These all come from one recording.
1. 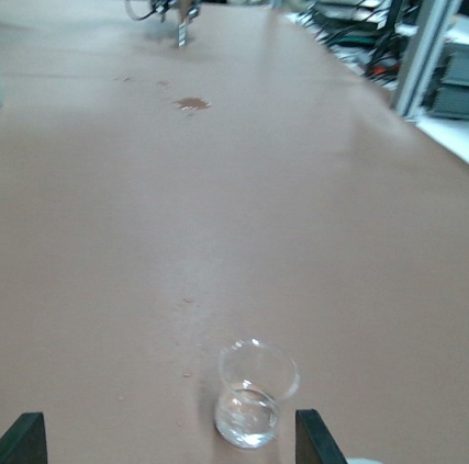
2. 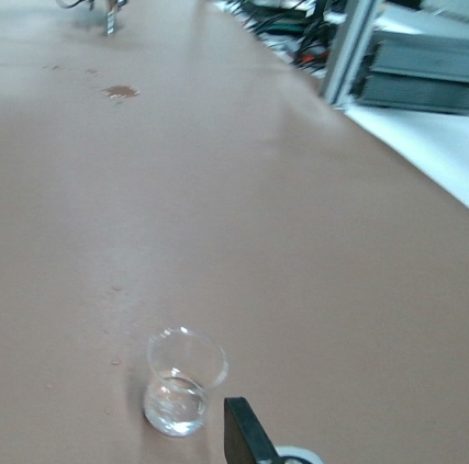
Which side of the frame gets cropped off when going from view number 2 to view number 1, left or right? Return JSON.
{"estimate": "right"}
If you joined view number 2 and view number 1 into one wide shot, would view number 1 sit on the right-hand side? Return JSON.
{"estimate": "no"}
